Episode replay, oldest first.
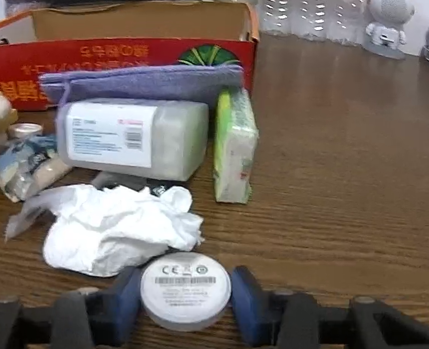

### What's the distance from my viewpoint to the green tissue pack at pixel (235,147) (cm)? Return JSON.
{"result_cm": 19.9}

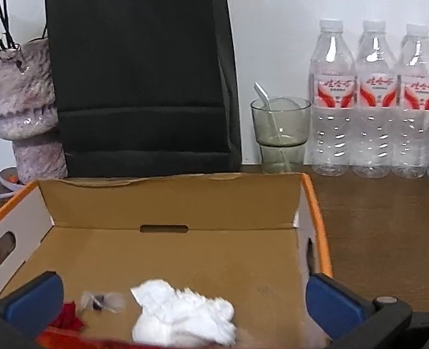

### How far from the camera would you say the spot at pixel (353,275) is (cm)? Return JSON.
{"result_cm": 33.9}

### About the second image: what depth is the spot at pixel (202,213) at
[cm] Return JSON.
{"result_cm": 41.9}

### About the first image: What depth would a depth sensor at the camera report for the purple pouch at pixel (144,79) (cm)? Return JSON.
{"result_cm": 22.9}

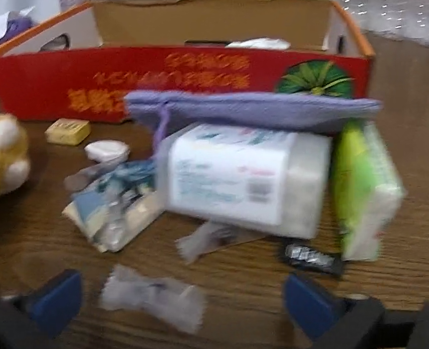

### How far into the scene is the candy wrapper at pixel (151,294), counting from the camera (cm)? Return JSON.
{"result_cm": 16.4}

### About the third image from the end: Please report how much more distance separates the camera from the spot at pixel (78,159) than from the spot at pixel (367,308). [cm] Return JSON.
{"result_cm": 12.9}

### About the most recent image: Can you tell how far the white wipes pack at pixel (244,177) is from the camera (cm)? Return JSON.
{"result_cm": 17.0}

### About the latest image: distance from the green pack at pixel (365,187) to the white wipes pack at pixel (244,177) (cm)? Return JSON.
{"result_cm": 5.7}

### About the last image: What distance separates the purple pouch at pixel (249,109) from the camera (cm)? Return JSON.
{"result_cm": 19.5}

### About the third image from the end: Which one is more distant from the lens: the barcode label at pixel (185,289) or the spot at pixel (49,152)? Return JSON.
{"result": "spot at pixel (49,152)"}

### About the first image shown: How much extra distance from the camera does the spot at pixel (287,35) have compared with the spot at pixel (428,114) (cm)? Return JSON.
{"result_cm": 25.9}

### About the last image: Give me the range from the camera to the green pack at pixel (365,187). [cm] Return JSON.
{"result_cm": 16.2}

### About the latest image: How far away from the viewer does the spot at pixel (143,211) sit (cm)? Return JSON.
{"result_cm": 19.9}

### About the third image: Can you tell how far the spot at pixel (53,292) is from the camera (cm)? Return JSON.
{"result_cm": 10.2}

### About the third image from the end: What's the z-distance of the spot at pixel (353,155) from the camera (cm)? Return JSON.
{"result_cm": 27.8}

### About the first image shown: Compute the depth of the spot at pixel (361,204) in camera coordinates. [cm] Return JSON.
{"result_cm": 22.7}

